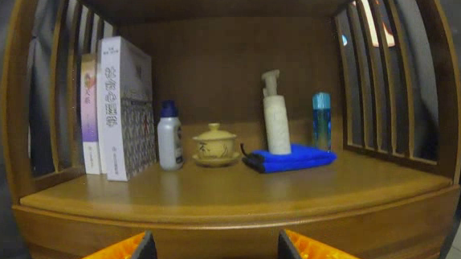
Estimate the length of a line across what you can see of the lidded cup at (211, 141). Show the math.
True span ≈ 6.8 cm
Edges: (195, 141), (234, 141)
Span in the image = 234 - 195 = 39 px
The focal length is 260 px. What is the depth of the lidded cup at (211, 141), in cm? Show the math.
Distance from the camera = focal length · true span / span in the image = 260 · 6.8 / 39 = 45.3 cm
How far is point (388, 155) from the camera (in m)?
0.365
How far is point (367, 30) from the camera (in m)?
0.397
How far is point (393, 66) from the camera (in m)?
0.350
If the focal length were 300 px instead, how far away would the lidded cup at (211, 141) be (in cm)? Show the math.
Distance from the camera = focal length · true span / span in the image = 300 · 6.8 / 39 = 52.3 cm
